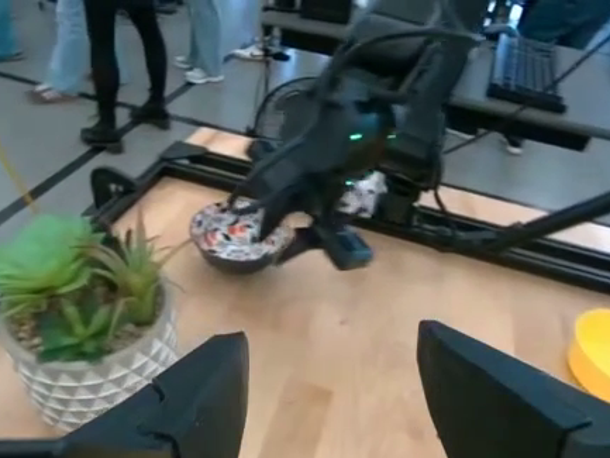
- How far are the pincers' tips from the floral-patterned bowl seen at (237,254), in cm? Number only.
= 43.4
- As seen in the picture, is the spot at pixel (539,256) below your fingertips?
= no
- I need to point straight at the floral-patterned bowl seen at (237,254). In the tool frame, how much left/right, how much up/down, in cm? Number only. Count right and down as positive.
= -7.0, 12.3
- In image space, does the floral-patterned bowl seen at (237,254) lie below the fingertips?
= no
